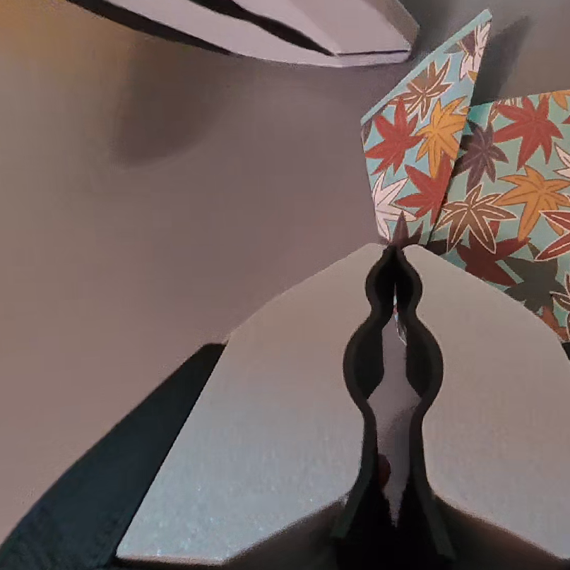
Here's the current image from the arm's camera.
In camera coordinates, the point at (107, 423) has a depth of 0.187 m.
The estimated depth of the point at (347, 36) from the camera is 0.147 m.
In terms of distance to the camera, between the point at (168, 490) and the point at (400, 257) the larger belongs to the point at (400, 257).
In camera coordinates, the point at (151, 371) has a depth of 0.183 m.
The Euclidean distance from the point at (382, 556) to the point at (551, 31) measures 0.137 m.
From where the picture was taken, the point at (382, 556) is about 0.128 m away.
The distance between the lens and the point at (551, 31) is 0.138 m.
